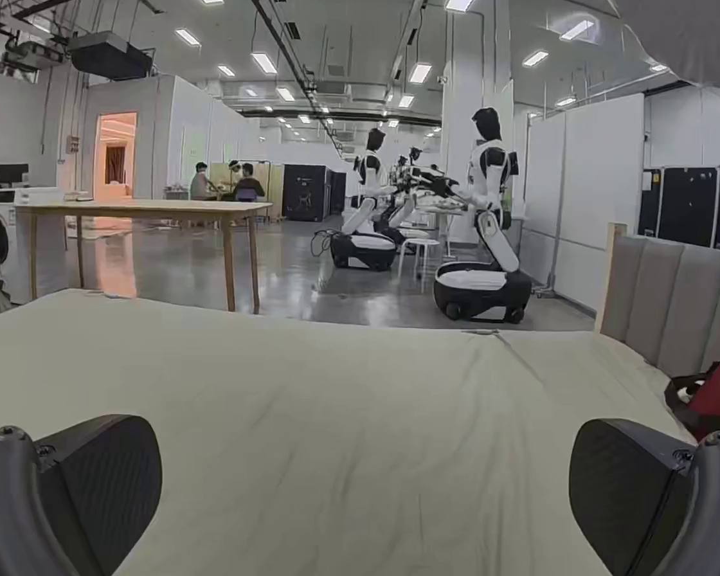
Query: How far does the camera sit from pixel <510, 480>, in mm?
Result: Maybe 482 mm.
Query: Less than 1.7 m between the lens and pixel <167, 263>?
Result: nope
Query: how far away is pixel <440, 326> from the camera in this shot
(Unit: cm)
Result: Approximately 245.7 cm.
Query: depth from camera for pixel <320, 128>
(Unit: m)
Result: It's 7.712 m away.
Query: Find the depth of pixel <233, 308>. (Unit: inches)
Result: It's about 79.2 in away.
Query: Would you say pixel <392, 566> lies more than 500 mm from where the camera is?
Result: nope
